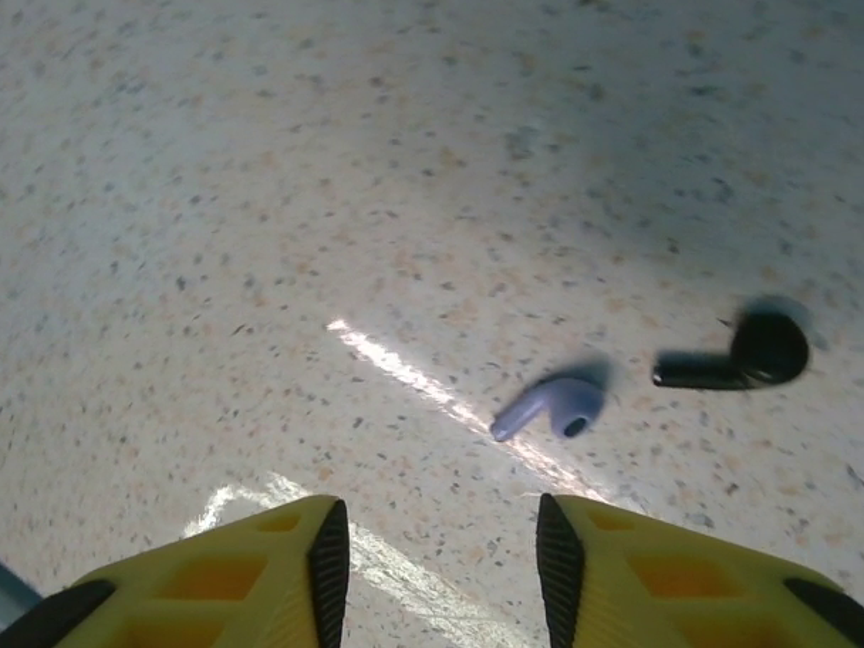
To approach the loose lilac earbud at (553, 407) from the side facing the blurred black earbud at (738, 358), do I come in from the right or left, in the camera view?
right
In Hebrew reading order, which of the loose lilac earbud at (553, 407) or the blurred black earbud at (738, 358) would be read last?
the loose lilac earbud
